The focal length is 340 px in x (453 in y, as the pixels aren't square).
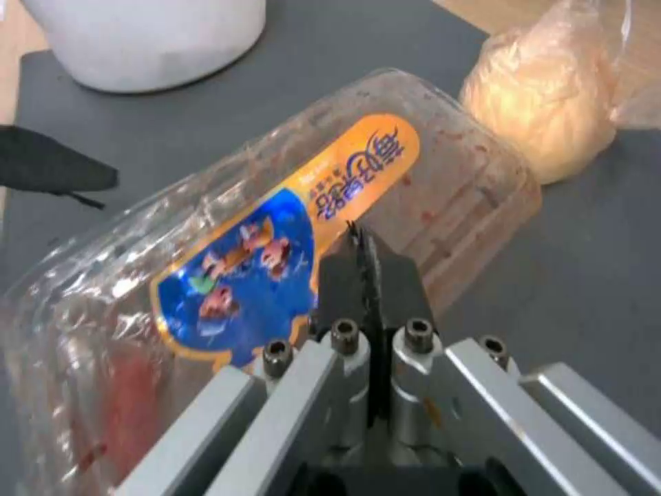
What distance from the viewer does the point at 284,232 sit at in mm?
142

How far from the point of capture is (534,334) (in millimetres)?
150

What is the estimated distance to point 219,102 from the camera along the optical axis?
0.890ft

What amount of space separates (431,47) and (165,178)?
9.25 inches

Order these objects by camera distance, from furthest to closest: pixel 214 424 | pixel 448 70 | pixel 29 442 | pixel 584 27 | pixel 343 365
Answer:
1. pixel 448 70
2. pixel 584 27
3. pixel 29 442
4. pixel 343 365
5. pixel 214 424

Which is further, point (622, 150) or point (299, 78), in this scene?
point (299, 78)

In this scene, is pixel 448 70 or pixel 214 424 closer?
pixel 214 424

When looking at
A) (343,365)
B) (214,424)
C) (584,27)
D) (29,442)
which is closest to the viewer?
(214,424)

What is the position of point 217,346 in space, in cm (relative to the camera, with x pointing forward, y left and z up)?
(12.4, 4.2, -2.8)

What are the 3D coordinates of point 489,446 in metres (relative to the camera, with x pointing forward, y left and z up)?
(0.067, -0.031, -0.030)

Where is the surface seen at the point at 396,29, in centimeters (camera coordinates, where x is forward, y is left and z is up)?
(32.1, -6.2, 15.3)

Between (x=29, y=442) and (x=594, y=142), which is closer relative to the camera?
(x=29, y=442)

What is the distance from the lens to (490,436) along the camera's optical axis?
0.216 feet

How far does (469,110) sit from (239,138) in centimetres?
15.6

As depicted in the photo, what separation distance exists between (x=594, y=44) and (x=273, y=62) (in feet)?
0.760

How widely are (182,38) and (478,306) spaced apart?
0.253 metres

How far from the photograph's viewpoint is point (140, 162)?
237 millimetres

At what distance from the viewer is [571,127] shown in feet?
0.603

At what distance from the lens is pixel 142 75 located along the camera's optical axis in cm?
26.5

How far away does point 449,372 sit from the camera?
7.6 centimetres

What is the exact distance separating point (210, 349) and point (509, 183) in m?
0.152

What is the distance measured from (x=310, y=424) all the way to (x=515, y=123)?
18.0 centimetres

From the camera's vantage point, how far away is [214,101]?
27.3cm
